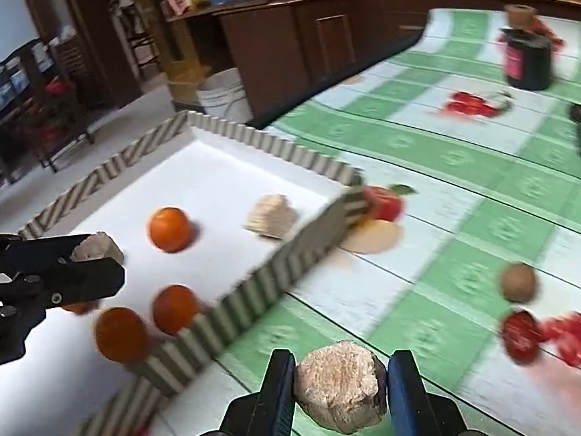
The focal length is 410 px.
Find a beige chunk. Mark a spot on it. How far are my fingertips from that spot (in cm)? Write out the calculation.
Where the fingertips would meet: pixel (337, 373), depth ≈ 12.9 cm
Beige chunk: pixel (339, 383), depth ≈ 10.9 cm
Ahead = object depth - fingertip depth = 10.9 - 12.9 = -2.0 cm
Right of the fingertips ≈ 0.0 cm
Down from the fingertips ≈ -0.3 cm
Straight-line distance = √(ahead² + right² + down²) = √((-2.0)² + 0.0² + (-0.3)²) = 2.0 cm
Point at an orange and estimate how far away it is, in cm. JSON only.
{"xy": [176, 304], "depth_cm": 22.5}
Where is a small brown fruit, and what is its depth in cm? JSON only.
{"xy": [518, 277], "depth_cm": 20.2}
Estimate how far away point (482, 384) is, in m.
0.18
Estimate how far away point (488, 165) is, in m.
0.30
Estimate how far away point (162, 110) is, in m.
2.73
